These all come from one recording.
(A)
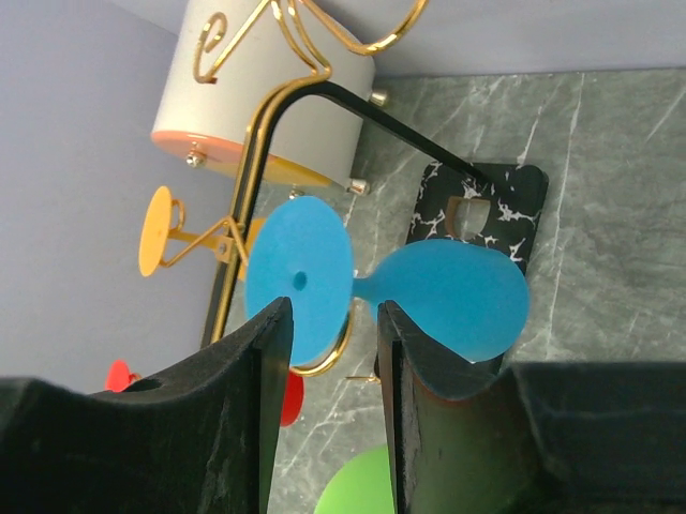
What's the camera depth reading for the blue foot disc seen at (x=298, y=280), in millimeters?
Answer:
~193 millimetres
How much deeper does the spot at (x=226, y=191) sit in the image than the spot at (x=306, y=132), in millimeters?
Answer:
~350 millimetres
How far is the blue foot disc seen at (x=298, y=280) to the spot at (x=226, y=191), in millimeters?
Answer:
~656 millimetres
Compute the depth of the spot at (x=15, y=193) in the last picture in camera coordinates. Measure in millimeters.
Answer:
~592 millimetres
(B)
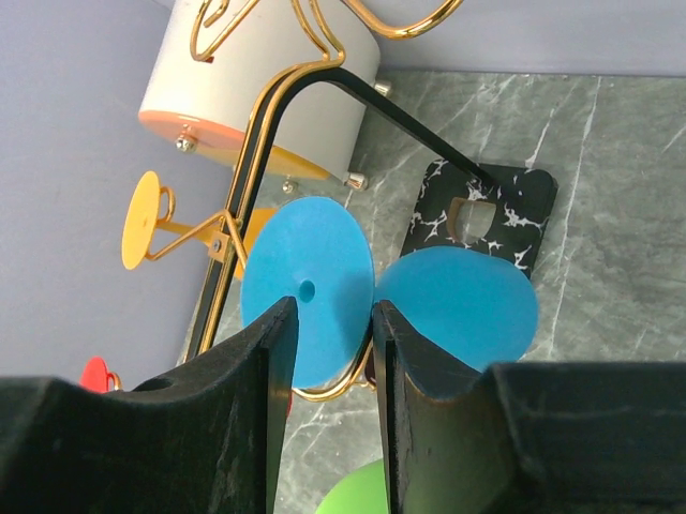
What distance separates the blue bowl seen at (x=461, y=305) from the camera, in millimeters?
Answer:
~241 millimetres
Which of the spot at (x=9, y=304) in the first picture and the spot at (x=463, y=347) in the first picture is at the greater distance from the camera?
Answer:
The spot at (x=9, y=304) in the first picture
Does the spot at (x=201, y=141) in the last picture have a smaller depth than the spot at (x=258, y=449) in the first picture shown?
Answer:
No
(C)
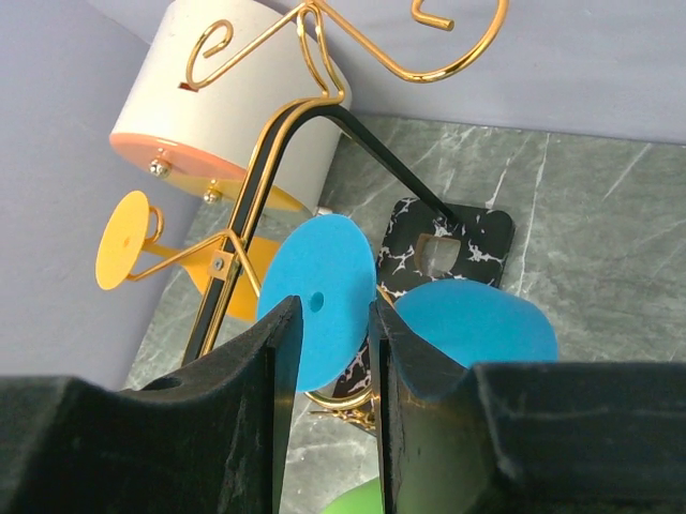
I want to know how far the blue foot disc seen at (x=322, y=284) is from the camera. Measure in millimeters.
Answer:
~179 millimetres
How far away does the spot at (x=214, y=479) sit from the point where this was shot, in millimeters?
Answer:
~61 millimetres
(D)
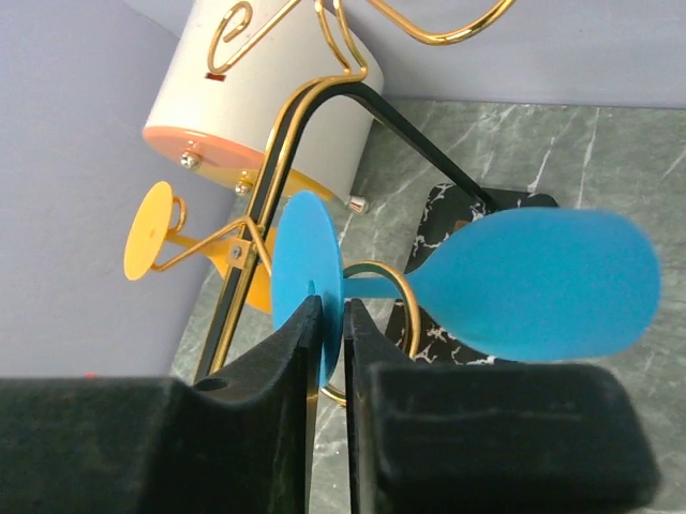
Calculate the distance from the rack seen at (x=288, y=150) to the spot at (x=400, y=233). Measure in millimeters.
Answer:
~301 millimetres
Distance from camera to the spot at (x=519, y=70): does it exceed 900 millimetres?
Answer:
No
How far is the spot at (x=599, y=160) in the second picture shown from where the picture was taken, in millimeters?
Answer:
~376 millimetres
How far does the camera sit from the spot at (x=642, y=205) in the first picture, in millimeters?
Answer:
~353 millimetres
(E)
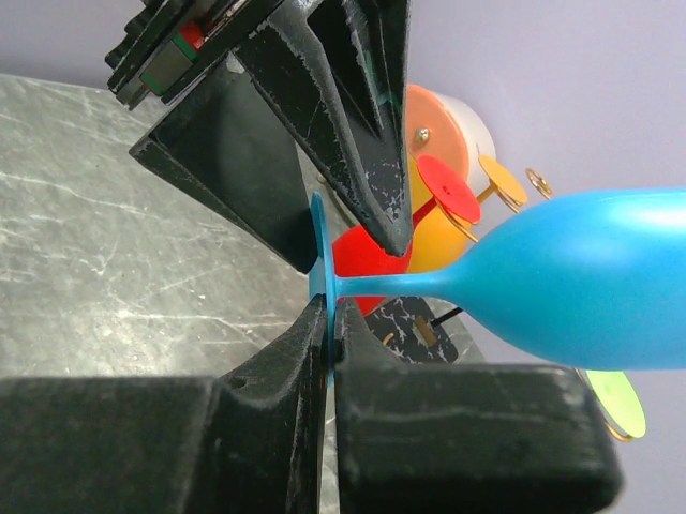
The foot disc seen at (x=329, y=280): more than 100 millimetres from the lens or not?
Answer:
Yes
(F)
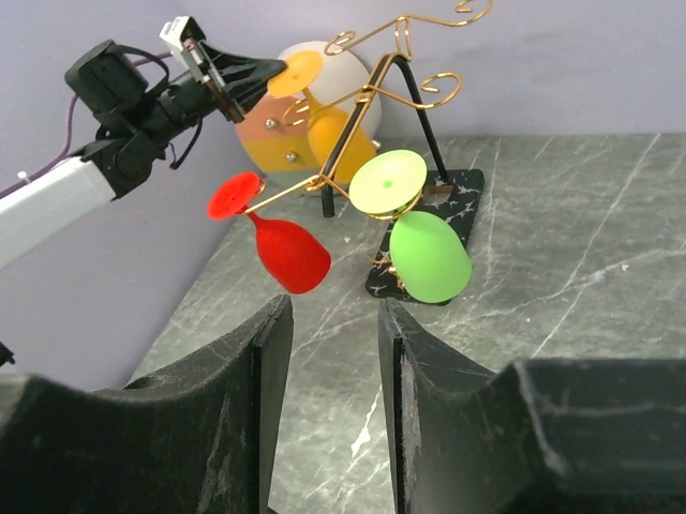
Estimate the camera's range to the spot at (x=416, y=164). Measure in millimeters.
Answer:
~383 millimetres
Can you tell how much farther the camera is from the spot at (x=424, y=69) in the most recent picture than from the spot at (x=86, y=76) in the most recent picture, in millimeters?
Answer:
~287 millimetres
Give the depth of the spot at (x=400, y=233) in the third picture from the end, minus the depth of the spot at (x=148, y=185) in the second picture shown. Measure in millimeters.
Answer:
205 millimetres
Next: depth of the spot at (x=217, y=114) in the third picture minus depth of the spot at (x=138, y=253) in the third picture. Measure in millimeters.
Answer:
~116 millimetres
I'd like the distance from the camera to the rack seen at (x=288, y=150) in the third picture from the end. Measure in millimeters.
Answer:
~230 millimetres
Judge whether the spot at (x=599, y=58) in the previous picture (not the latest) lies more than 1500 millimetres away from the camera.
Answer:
No
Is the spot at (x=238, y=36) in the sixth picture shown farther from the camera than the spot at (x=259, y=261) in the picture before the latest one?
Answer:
Yes
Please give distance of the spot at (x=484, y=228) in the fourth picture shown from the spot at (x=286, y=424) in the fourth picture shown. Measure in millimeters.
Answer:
~127 millimetres
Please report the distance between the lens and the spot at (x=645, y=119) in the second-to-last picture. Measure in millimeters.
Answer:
~607 millimetres
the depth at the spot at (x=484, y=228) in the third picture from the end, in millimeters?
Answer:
~176 millimetres
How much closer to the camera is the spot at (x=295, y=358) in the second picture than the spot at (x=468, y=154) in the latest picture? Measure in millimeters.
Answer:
625 millimetres
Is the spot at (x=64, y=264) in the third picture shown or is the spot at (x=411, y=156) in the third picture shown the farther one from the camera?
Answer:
The spot at (x=64, y=264) in the third picture shown
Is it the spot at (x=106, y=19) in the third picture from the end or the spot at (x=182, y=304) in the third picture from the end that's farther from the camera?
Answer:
The spot at (x=182, y=304) in the third picture from the end
